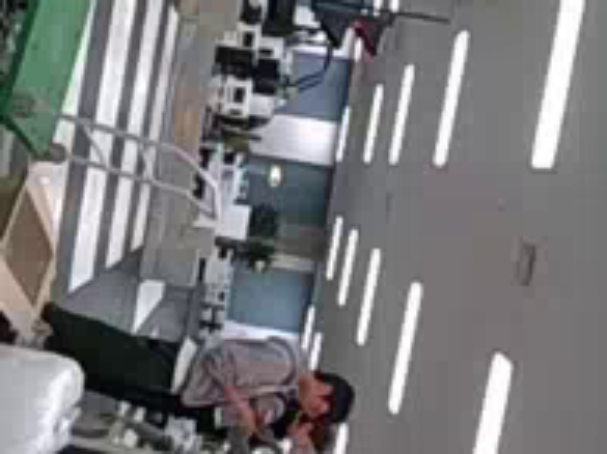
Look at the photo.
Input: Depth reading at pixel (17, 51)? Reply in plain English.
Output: 2.17 meters or so.
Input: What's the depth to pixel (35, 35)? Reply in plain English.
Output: Roughly 2.25 meters.
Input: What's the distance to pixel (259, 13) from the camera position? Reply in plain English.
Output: About 8.88 meters.
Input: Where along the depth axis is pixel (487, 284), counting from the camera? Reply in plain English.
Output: Close to 4.97 meters.
